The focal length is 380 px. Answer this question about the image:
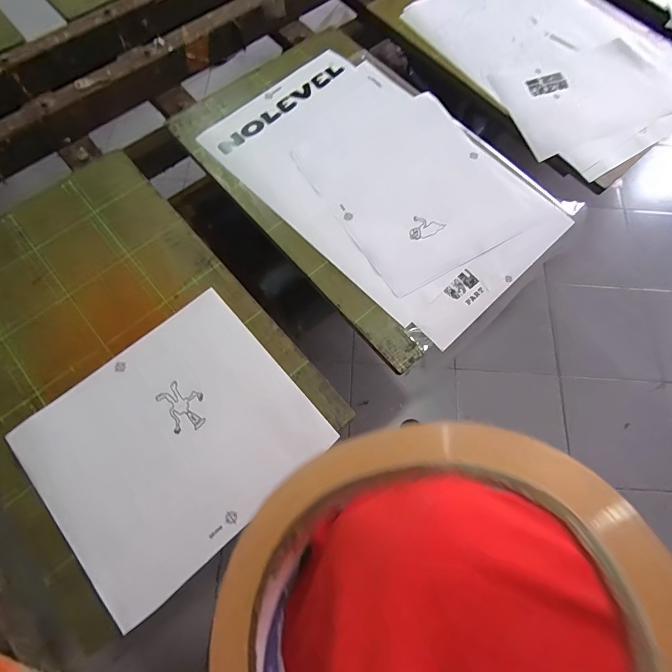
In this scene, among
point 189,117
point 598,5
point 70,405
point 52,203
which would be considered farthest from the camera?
point 598,5

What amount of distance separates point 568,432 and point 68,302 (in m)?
1.528

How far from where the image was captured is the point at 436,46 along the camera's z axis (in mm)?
754

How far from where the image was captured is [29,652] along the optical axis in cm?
111.2

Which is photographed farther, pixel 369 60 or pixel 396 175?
pixel 369 60

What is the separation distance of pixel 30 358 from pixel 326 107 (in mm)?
607

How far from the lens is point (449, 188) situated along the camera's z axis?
632 millimetres

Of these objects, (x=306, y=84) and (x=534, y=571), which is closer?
(x=534, y=571)

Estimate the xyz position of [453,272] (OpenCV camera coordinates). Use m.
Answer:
(0.180, -0.096, 0.585)

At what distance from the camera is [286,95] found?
2.243 ft

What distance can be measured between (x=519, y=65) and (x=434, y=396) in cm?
106.8

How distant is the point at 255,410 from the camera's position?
52.2cm

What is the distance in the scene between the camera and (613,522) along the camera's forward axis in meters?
0.079

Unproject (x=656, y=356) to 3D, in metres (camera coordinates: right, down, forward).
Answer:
(1.574, 0.100, 1.886)

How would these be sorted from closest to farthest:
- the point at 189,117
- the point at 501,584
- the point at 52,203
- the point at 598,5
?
the point at 501,584 < the point at 52,203 < the point at 189,117 < the point at 598,5

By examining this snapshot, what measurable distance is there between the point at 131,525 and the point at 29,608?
116.6cm

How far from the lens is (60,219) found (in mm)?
593

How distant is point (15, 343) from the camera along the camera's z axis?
1.736ft

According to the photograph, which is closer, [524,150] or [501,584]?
[501,584]

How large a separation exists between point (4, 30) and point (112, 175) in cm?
42.2

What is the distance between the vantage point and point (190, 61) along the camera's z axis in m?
0.694

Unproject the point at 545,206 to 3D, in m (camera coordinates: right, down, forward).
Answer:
(0.340, -0.210, 0.625)

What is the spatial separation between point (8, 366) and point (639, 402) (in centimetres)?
183.7
